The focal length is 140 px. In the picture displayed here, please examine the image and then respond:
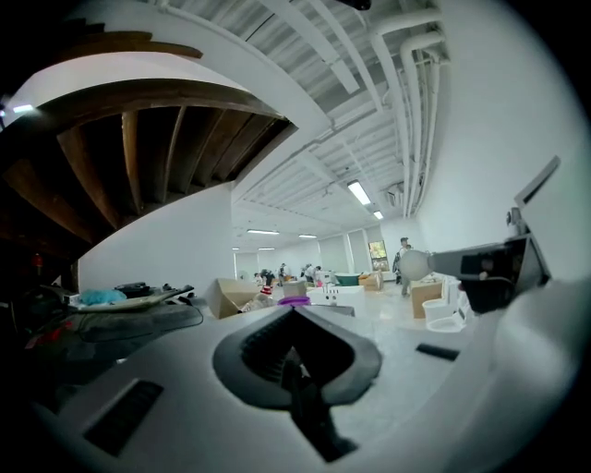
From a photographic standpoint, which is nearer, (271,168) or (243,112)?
(243,112)

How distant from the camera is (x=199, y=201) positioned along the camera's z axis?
4.941ft

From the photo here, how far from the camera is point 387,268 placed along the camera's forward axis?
4970 millimetres

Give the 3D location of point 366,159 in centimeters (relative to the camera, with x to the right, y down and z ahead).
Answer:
(115.9, -122.2, 189.1)

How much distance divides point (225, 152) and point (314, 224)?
4.13 metres

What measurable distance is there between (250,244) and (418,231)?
6460 mm

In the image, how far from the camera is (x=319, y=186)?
8.607 ft

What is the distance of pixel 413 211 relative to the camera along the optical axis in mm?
4065

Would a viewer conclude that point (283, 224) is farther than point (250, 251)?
No

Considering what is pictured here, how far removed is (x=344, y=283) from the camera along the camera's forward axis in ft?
17.72

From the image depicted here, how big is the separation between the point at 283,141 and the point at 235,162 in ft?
1.98

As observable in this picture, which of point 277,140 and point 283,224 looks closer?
point 277,140

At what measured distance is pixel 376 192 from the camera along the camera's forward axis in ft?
9.90

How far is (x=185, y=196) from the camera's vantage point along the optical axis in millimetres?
1320

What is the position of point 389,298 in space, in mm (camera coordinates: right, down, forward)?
(2717, 1766, 3278)

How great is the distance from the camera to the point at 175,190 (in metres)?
1.22

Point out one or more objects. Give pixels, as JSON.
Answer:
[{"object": "purple tub", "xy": [293, 301]}]

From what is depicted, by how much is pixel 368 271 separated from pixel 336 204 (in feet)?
11.66
